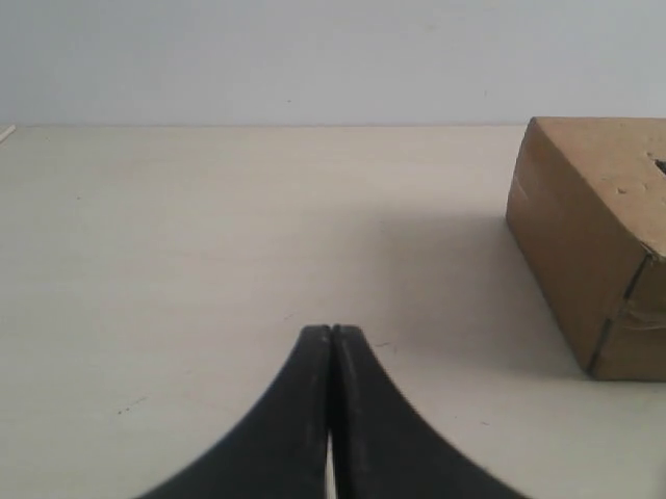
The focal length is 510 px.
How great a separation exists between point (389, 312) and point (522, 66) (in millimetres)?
413

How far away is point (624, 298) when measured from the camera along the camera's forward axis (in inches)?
11.67

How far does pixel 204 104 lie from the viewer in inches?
25.79

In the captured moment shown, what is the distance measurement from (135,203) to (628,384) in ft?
1.45

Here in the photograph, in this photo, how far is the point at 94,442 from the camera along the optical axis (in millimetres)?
295

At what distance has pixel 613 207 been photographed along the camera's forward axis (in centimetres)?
31.3

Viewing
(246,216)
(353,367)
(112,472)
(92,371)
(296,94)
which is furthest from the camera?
(296,94)

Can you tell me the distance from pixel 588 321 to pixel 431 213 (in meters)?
0.20

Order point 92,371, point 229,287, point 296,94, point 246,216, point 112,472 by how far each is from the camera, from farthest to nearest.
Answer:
point 296,94, point 246,216, point 229,287, point 92,371, point 112,472

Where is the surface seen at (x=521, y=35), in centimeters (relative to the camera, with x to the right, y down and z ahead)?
(22.8, -22.7, 61.6)

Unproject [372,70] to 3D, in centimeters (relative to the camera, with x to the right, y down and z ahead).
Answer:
(5.1, -19.3, 63.5)

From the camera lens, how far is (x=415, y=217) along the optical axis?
49.4 cm

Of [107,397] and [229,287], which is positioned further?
[229,287]

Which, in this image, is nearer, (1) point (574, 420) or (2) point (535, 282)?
(1) point (574, 420)

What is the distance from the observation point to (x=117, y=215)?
492 mm

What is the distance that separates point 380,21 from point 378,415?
589mm

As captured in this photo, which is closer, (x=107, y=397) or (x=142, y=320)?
(x=107, y=397)

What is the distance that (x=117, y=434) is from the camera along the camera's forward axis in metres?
0.30

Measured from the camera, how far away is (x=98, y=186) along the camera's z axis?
0.54 metres

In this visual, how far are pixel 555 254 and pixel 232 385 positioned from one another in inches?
9.75

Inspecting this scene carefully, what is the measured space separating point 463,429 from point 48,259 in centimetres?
35.5

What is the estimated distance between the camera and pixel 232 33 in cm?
60.4

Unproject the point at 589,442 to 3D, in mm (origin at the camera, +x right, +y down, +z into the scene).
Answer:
(149, 124, 298)
